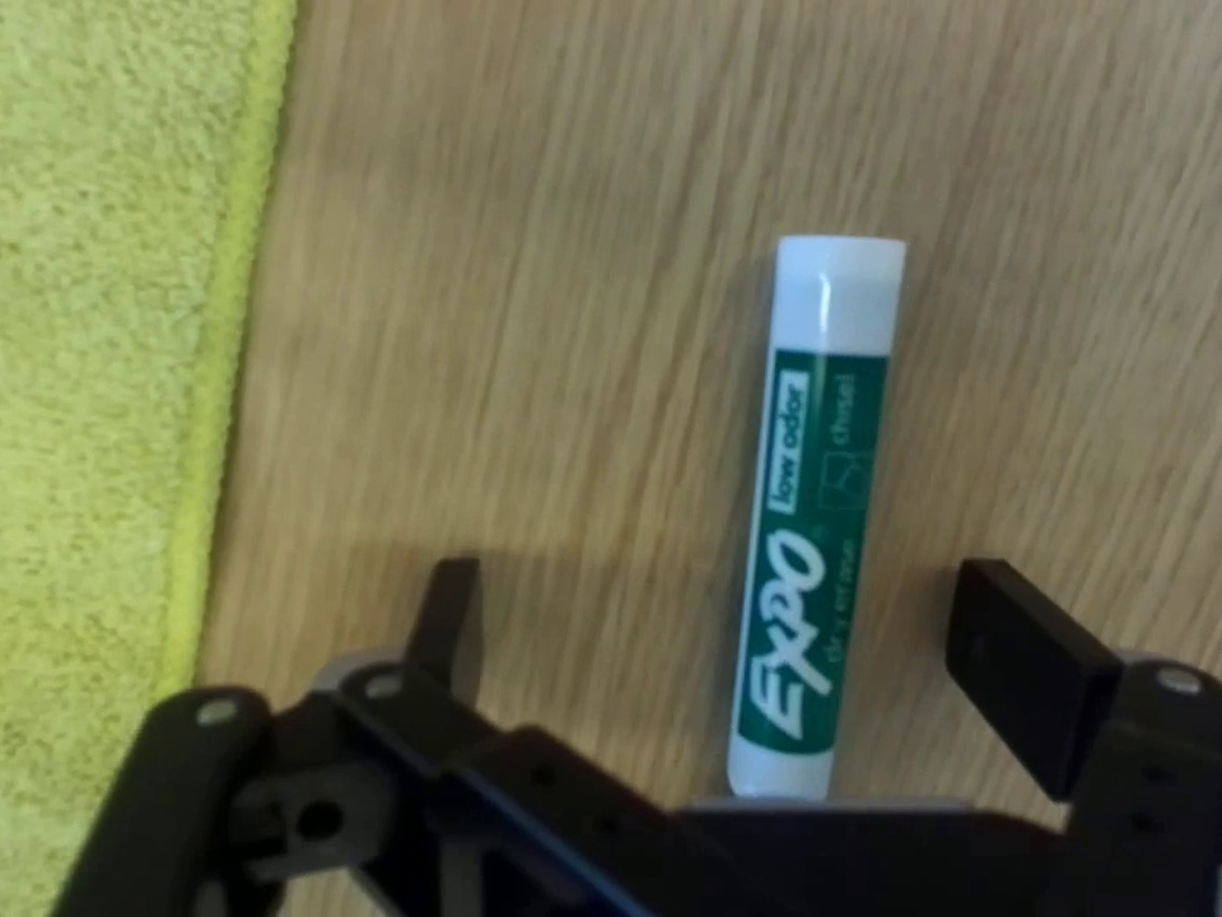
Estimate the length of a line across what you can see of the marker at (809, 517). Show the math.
Actual size ≈ 1.7 cm
Endpoints: (751, 509), (866, 525)
Size in the image = √((866 - 751)² + (525 - 509)²) = 116 px
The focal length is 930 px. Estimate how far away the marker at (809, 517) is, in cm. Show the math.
Distance from the camera = focal length × actual size / size in the image = 930 × 1.7 / 116 = 13.6 cm
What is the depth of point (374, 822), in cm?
11.5
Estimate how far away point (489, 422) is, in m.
0.155
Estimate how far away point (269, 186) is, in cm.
14.6
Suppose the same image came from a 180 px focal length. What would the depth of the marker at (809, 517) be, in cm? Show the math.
Distance from the camera = focal length × actual size / size in the image = 180 × 1.7 / 116 = 2.6 cm
